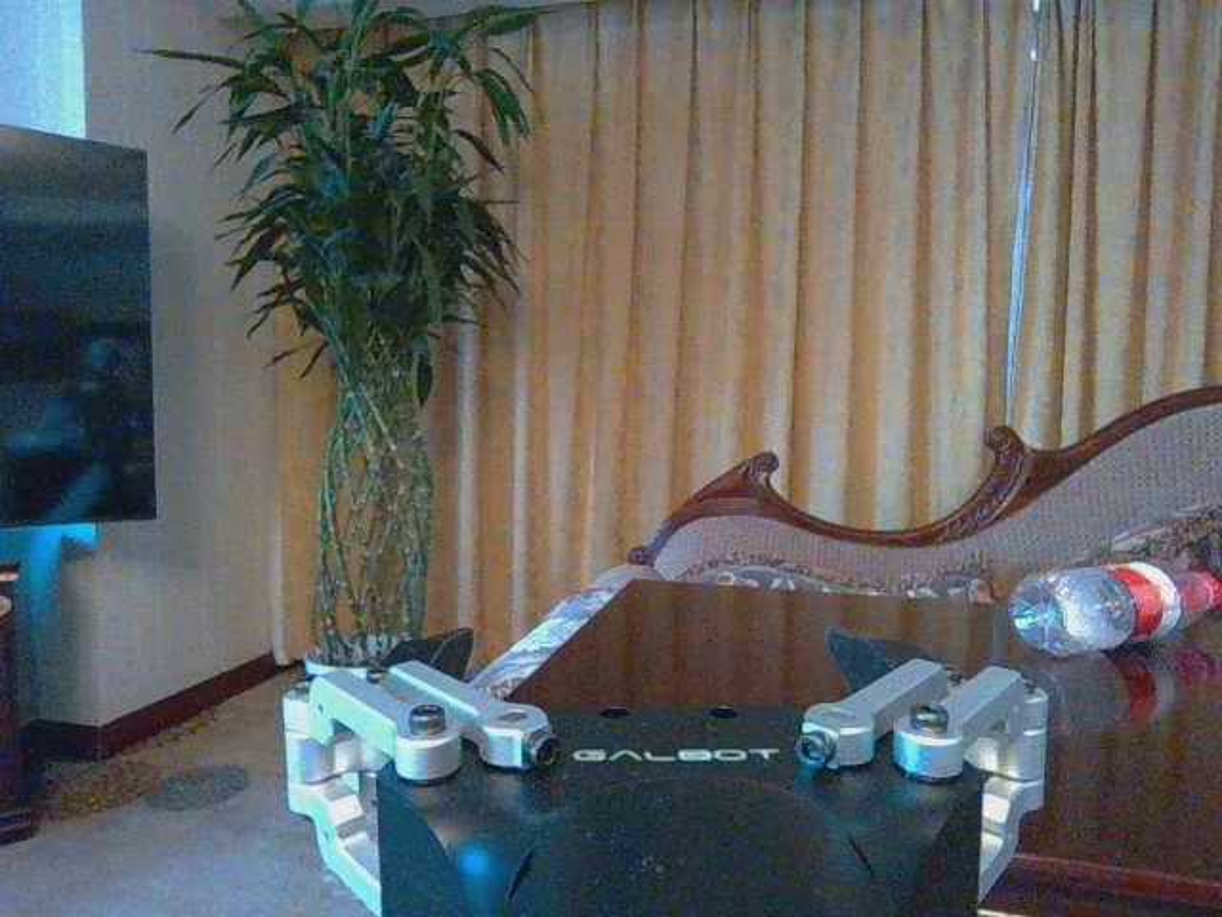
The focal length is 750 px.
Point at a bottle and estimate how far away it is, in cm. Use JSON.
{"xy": [1108, 602], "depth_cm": 54.7}
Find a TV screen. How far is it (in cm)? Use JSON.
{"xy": [75, 325], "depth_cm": 182.6}
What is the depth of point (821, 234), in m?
2.346
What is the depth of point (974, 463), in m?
2.259
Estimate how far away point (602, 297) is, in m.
2.515
